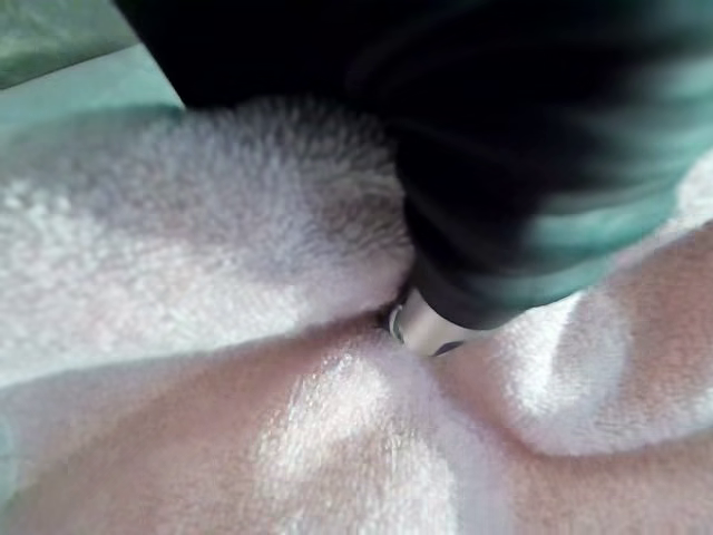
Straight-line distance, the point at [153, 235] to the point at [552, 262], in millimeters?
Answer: approx. 89 mm
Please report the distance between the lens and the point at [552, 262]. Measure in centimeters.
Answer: approx. 6.4 cm
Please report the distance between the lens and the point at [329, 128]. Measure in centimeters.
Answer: approx. 7.8 cm
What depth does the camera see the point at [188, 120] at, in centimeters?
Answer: approx. 7.6 cm
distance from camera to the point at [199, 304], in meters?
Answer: approx. 0.093 m
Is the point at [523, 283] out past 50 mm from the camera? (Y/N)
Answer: Y
